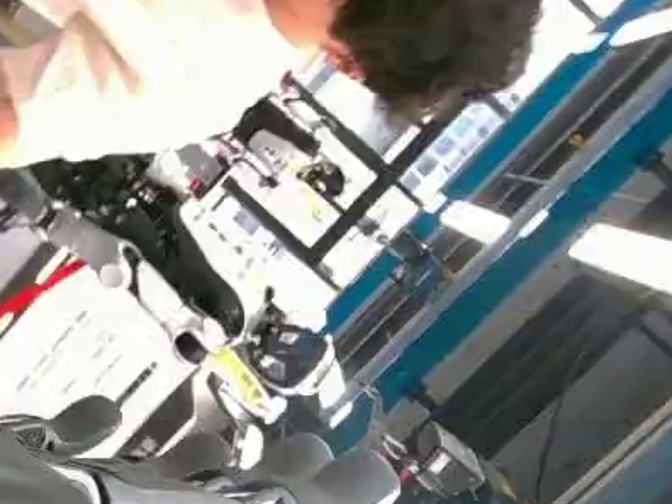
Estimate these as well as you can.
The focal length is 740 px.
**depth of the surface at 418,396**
roughly 4.45 meters

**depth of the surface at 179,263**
roughly 1.99 meters

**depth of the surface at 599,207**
roughly 4.46 meters

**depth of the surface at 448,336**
roughly 4.42 meters

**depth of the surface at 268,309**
roughly 2.21 meters

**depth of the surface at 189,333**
roughly 1.87 meters

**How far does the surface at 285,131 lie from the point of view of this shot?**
roughly 4.37 meters

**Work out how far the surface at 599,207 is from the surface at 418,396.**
roughly 1.48 meters

